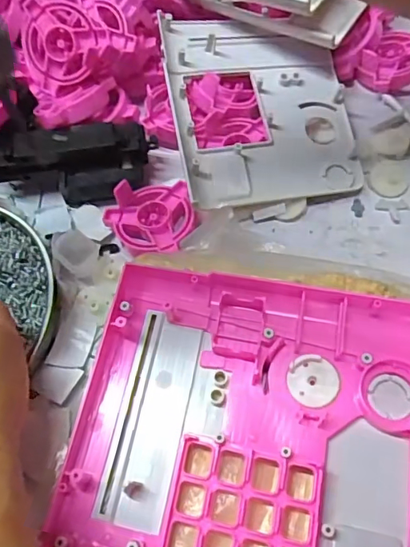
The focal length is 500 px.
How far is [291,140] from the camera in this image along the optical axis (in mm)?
319

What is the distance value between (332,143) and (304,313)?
135 mm

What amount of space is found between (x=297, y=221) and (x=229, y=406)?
0.128 metres

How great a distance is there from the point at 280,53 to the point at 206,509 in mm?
285

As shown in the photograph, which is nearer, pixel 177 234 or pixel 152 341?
pixel 152 341

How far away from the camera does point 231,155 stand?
0.305m

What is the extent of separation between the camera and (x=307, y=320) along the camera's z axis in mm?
244

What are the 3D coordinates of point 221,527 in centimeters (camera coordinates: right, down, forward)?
(0.7, 10.2, 20.7)

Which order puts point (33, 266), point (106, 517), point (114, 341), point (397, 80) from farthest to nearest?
point (397, 80) > point (33, 266) > point (114, 341) > point (106, 517)

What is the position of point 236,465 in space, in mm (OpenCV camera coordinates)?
(13, 83, 222)

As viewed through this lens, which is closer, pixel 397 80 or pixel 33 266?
pixel 33 266

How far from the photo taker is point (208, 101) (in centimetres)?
32.5

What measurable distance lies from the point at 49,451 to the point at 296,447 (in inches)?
4.73

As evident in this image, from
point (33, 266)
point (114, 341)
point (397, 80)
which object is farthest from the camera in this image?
point (397, 80)

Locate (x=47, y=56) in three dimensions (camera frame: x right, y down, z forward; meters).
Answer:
(-0.099, -0.136, 0.309)

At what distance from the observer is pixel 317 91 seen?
1.106 ft

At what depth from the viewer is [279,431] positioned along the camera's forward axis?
22.5 centimetres

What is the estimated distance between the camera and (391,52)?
34.5cm

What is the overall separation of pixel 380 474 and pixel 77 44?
293mm

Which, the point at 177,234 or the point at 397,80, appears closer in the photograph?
the point at 177,234

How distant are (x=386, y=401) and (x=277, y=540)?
7.6 centimetres

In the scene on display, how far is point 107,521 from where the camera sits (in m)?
0.211

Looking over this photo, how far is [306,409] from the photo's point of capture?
0.227 metres
